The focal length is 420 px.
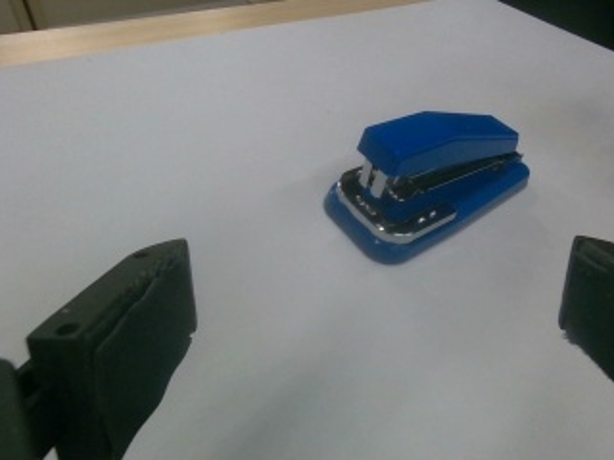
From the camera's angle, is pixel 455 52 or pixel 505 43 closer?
pixel 455 52

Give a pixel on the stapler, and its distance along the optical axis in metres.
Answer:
[428, 181], 0.213 metres

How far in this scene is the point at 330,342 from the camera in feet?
0.562

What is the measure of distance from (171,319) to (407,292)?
13.2 centimetres

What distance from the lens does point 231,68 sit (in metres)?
0.323

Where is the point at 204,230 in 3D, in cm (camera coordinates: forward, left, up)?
(20.6, 4.9, -0.1)

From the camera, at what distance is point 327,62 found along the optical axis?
35.1 cm

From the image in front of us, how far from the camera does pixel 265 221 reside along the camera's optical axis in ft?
0.706

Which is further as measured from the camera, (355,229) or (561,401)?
(355,229)

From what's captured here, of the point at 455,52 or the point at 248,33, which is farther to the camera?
the point at 455,52

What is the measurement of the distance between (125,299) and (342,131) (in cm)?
23.0

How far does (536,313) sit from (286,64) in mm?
262

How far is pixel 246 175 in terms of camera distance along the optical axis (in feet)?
0.781

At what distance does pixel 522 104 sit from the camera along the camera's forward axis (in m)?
0.343

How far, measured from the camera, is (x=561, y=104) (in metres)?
0.353

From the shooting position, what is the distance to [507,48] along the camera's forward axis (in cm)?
43.2

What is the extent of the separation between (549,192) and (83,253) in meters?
0.268

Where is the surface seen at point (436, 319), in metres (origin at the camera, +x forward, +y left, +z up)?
(0.184, -0.059, -0.040)
